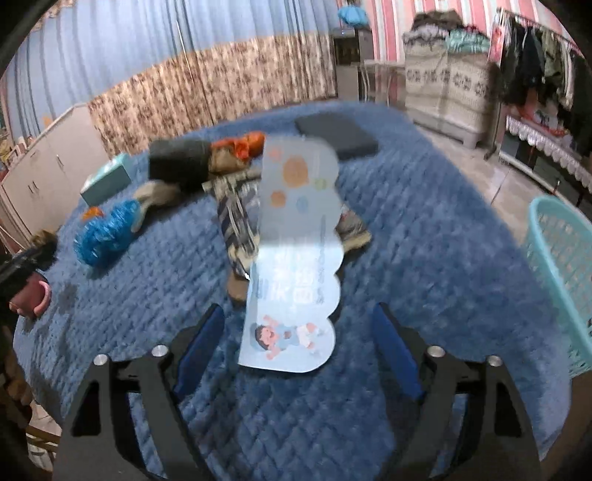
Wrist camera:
Is it the case that the spot at column 159, row 149 lies farther from the camera than the pale blue printed card at column 296, row 259? Yes or no?
Yes
What's the z-distance of the spot at column 244, row 113 from the camera (millimetres)? Leave out the unit.
2257
What's the range from the camera to the spot at column 175, row 192 (millimetres)? Leave out the unit.
231
How long would a straight line from the spot at column 244, row 113 to the pale blue printed card at column 296, row 259 be (millimetres)? Leave out the unit.
2655
How much further away from here is the spot at column 311, row 56 than the spot at column 431, row 229 (millimetres)? Leave out the unit.
1914
Given 1000 mm, is the spot at column 298, row 65 nearer the camera than that? Yes or no?
No
If I'm looking through this camera, how far away is the spot at column 353, row 93 (millimetres)? Leave out the unit.
2266
